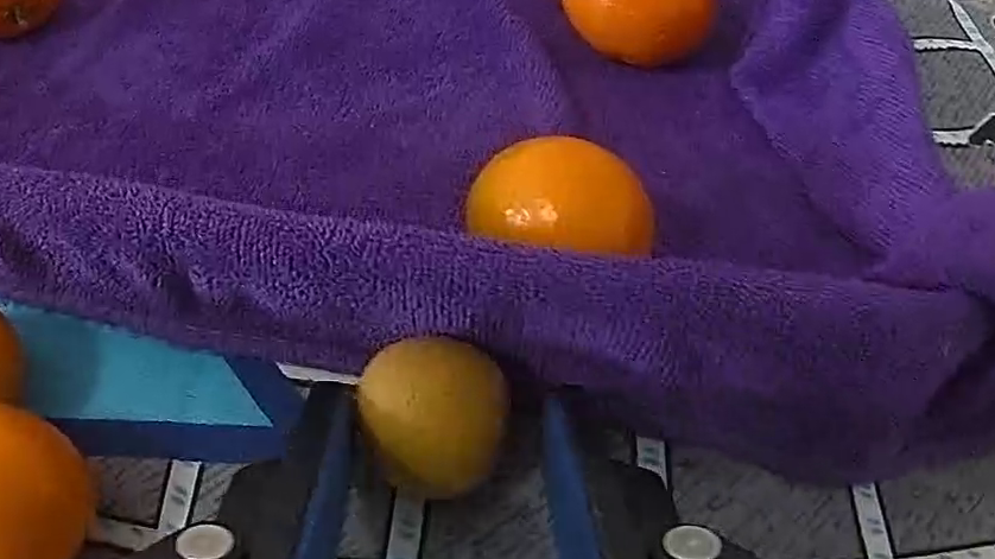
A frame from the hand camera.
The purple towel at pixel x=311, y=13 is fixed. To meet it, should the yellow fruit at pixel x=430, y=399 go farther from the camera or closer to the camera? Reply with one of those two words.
Farther
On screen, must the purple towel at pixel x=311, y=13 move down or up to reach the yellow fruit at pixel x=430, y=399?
Down
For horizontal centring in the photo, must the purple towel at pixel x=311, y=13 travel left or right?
Right
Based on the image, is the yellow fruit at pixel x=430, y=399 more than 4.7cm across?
No
